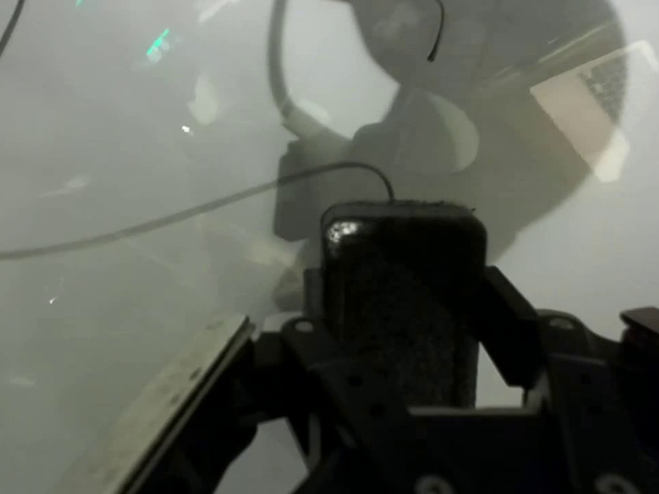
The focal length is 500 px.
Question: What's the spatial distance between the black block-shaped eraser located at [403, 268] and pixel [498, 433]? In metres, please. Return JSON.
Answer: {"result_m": 0.07}

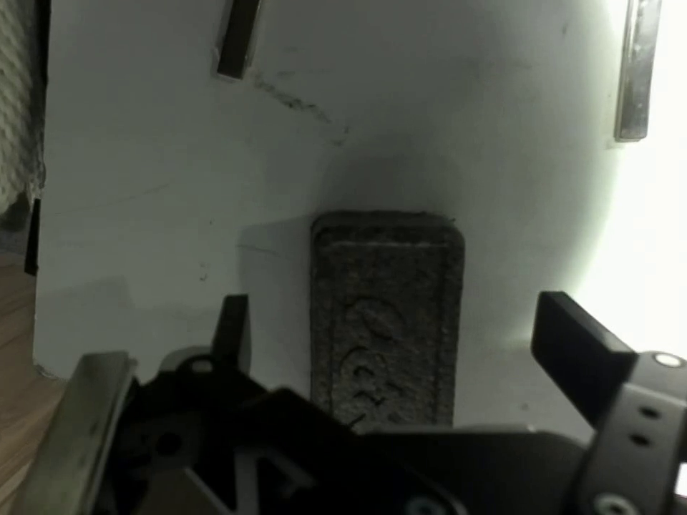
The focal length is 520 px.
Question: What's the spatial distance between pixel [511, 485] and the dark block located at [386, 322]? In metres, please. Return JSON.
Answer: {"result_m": 0.09}

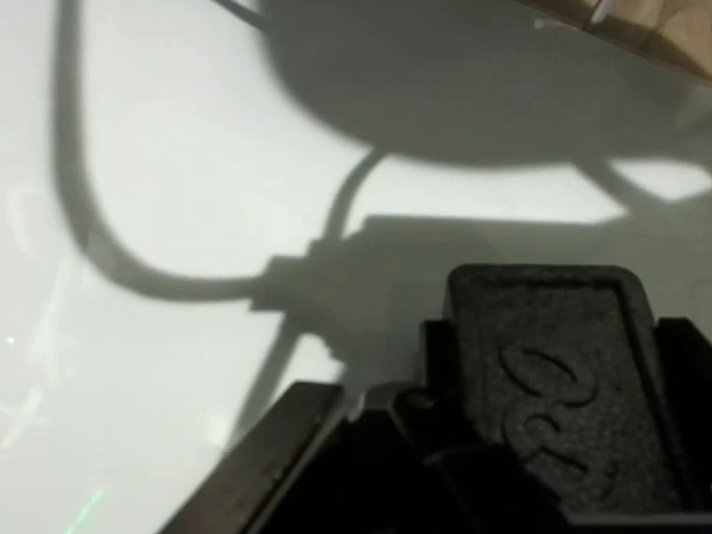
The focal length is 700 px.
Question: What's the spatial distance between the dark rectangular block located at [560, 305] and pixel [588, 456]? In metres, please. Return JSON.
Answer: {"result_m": 0.04}

